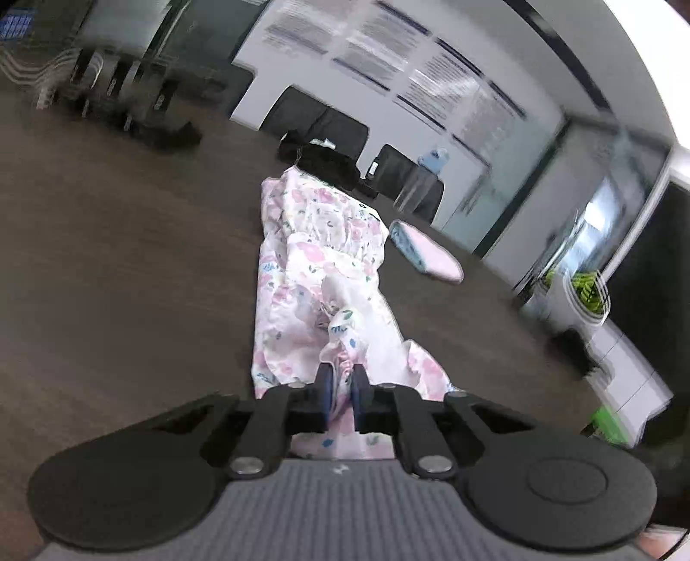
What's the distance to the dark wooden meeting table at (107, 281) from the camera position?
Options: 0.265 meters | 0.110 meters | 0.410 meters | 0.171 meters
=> 0.171 meters
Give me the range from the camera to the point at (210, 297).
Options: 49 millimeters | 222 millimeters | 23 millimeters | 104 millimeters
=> 222 millimeters
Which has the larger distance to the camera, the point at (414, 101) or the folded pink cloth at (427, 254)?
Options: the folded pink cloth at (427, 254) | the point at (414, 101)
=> the point at (414, 101)
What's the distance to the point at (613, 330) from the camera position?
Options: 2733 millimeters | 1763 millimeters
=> 1763 millimeters
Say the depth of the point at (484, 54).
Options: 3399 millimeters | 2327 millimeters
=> 2327 millimeters
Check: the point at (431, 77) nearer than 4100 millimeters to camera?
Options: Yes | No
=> Yes
